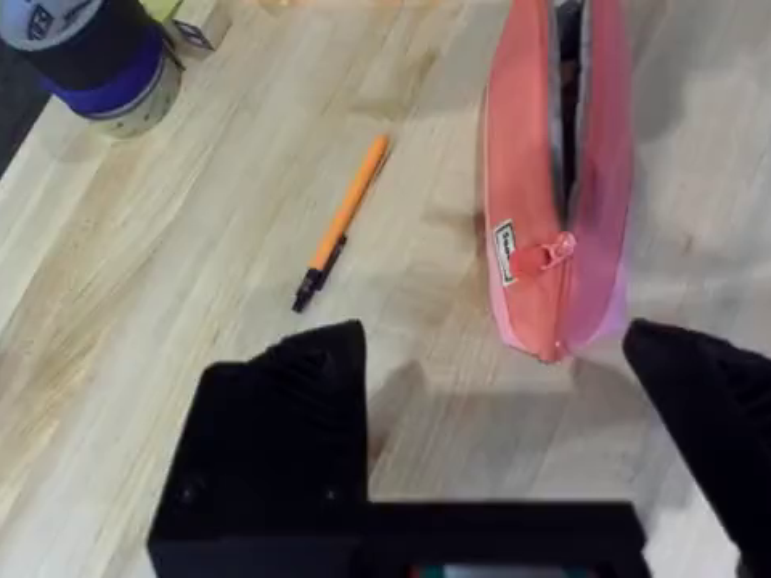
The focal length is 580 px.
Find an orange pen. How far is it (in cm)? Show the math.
Position in the image: (330, 248)
Endpoints: (297, 311), (386, 137)
Apparent size = √((386 − 297)² + (311 − 137)²) = 195 px
Actual size ≈ 14.4 cm
Distance from the camera = focal length × actual size ÷ apparent size = 580 × 14.4 ÷ 195 = 42.8 cm
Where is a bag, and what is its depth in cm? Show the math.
Position in the image: (558, 106)
Endpoints: (484, 181), (630, 181)
Apparent size = 630 − 484 = 146 px
Actual size ≈ 8.4 cm
Distance from the camera = focal length × actual size ÷ apparent size = 580 × 8.4 ÷ 146 = 33.4 cm
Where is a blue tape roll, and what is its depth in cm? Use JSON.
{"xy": [95, 101], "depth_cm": 45.5}
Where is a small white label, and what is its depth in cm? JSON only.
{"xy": [505, 232], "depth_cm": 35.1}
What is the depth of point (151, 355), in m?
0.434
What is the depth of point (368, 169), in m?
0.426
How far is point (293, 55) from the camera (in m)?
0.476
